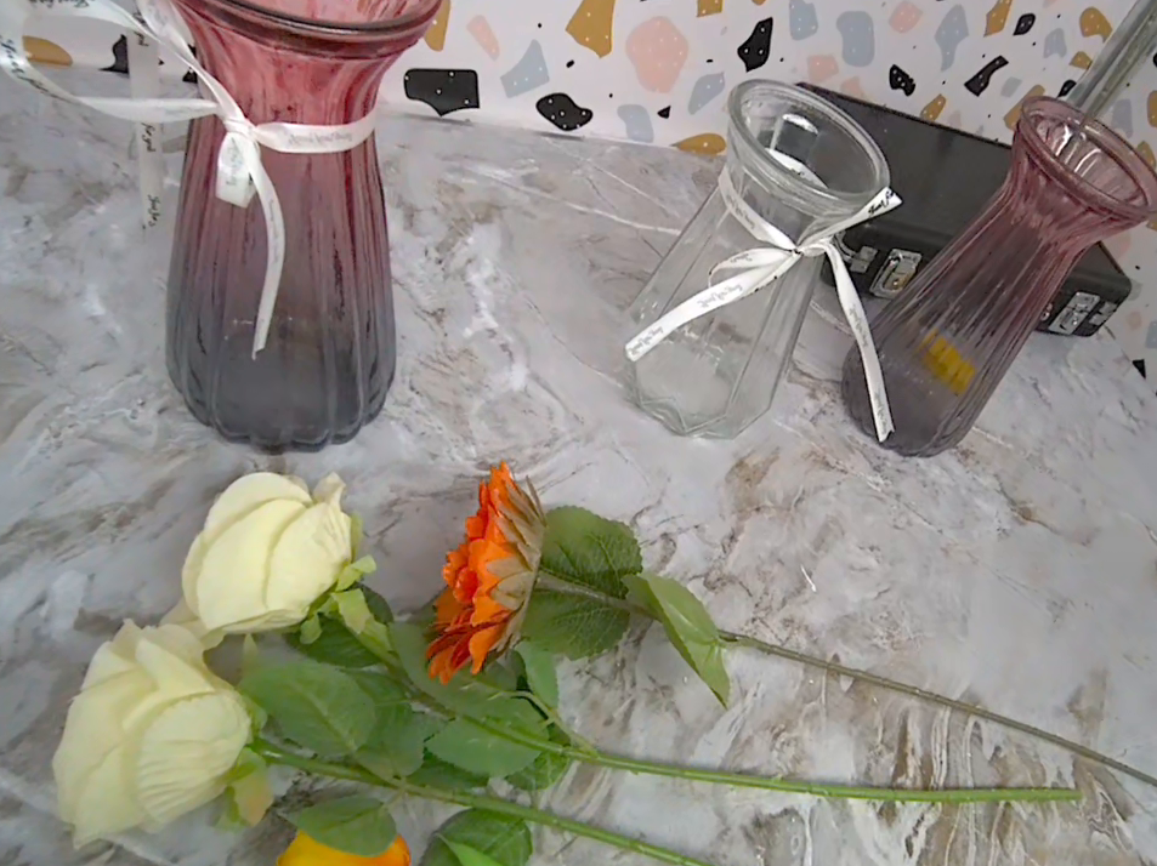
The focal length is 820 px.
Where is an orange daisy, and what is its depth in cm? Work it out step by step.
Location: (487, 570)
Edges: (445, 564), (534, 586)
Span in pixels = sqrt((534 - 445)**2 + (586 - 564)**2) = 92 px
Actual span ~ 3.8 cm
Distance = focal length * actual span / span in pixels = 820 * 3.8 / 92 = 33.9 cm
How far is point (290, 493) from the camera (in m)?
0.35
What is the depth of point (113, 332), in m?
0.41
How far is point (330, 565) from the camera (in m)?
0.35
